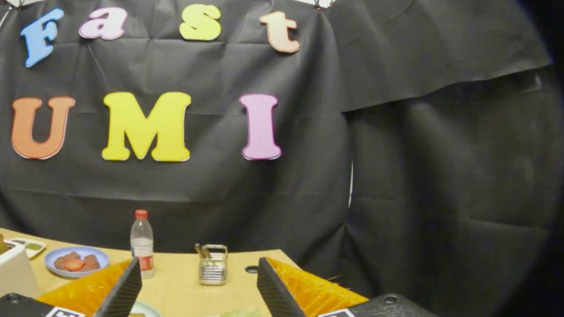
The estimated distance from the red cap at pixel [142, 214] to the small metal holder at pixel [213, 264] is 25.3 cm.
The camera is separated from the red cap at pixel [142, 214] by 54.0 cm.
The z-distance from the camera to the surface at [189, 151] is 92.6 cm.
